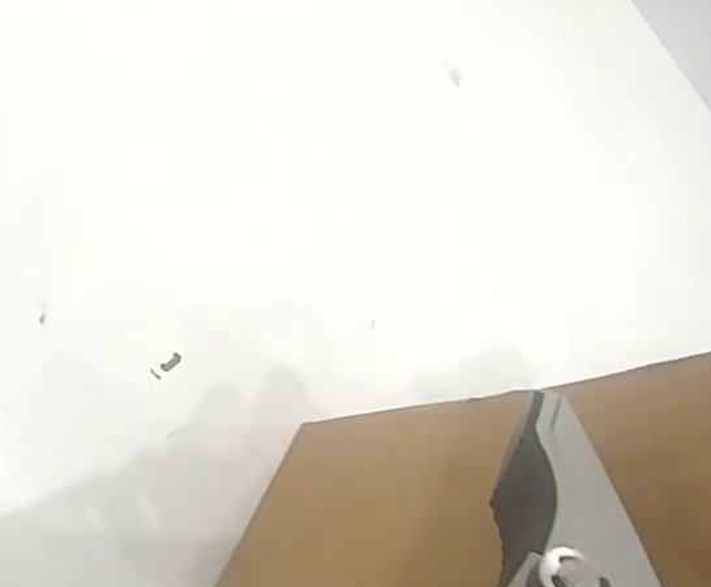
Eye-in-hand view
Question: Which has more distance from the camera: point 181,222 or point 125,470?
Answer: point 181,222

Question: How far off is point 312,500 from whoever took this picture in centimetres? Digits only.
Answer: 18.4

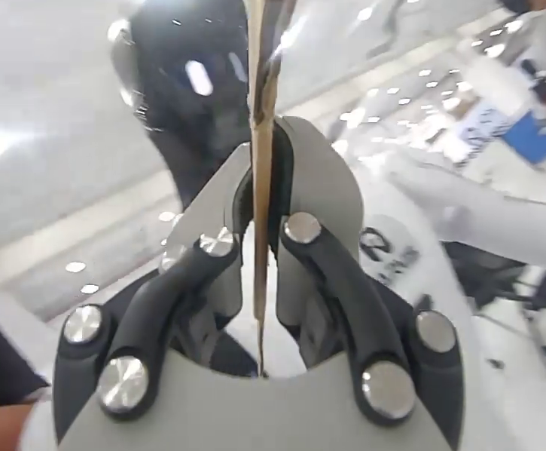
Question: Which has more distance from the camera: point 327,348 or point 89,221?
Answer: point 89,221

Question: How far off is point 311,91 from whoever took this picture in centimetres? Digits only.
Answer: 570.1

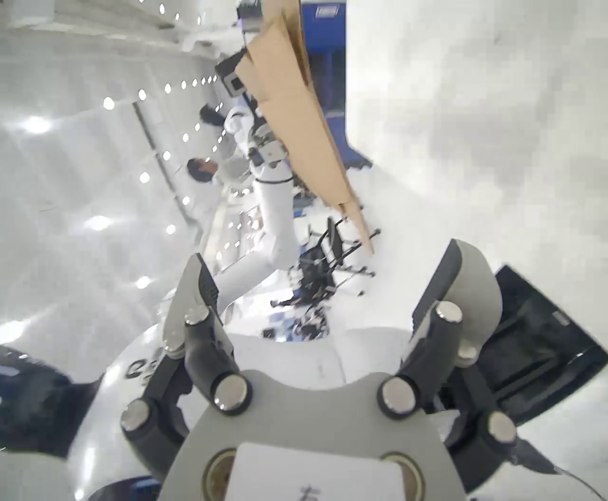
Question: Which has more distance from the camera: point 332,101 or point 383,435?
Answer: point 332,101

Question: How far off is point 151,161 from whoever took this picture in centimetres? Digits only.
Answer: 481.3

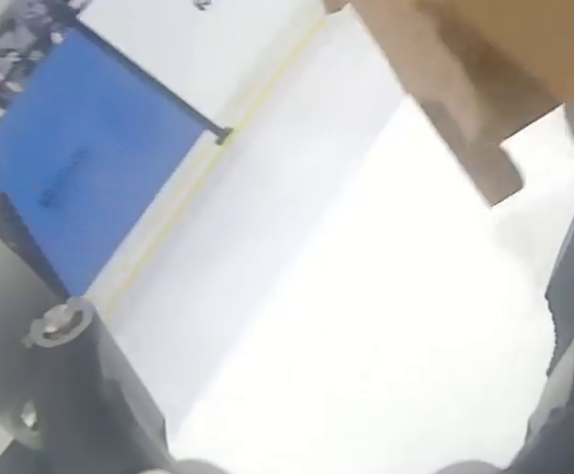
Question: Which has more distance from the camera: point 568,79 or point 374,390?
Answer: point 374,390

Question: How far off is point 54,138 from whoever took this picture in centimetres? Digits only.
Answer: 283.1

